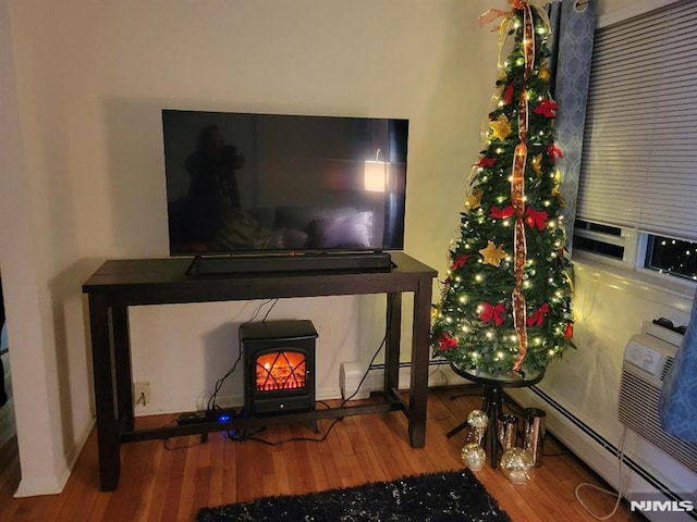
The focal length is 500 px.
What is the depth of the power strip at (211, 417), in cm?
253.1
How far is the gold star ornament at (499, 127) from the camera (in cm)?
218.6
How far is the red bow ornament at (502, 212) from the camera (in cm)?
216.6
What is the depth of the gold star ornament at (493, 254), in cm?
220.5
